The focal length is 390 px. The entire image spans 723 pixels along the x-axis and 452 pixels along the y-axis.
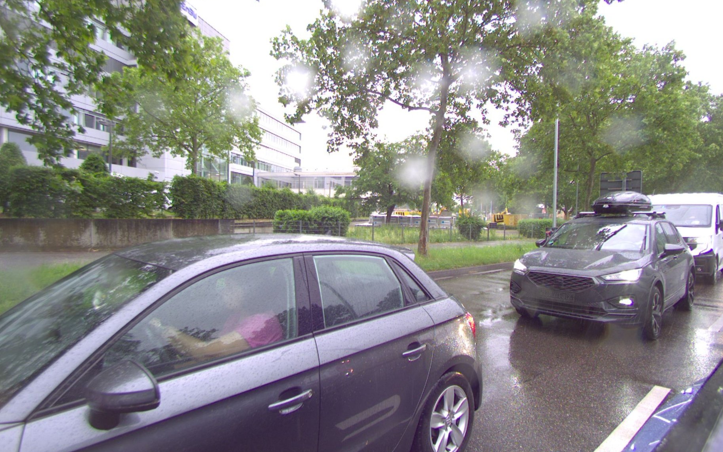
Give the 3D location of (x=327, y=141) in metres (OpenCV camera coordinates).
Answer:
(-1.25, -2.93, 14.17)

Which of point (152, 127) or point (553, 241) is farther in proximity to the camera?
point (152, 127)

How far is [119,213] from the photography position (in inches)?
610

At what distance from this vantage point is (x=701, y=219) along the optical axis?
10876 mm

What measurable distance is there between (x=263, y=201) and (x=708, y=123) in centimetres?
4015

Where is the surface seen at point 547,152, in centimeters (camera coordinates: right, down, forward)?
(1090, -418, 2343)

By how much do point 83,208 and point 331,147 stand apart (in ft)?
31.7

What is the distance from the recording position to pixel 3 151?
13.9 meters

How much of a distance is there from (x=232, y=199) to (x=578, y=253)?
58.8 feet

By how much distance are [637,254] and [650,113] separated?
20026 millimetres

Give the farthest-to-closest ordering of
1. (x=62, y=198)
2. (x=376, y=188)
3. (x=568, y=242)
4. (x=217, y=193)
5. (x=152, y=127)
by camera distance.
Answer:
(x=376, y=188)
(x=152, y=127)
(x=217, y=193)
(x=62, y=198)
(x=568, y=242)

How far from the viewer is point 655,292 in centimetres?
511

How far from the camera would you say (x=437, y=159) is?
58.2 ft

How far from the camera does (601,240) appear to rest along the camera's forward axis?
744 cm

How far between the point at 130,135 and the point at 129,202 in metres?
14.0

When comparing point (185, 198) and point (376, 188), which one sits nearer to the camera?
point (185, 198)

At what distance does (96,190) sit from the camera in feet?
49.5

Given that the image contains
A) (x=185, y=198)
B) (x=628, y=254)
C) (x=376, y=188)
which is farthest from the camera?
(x=376, y=188)

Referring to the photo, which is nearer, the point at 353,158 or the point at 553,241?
the point at 553,241

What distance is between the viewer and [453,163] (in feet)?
51.8

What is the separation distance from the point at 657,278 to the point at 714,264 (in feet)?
22.8

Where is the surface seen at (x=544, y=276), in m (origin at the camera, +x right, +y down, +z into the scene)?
(2.58, 0.69, 5.66)

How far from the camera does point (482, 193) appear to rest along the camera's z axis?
5222 cm
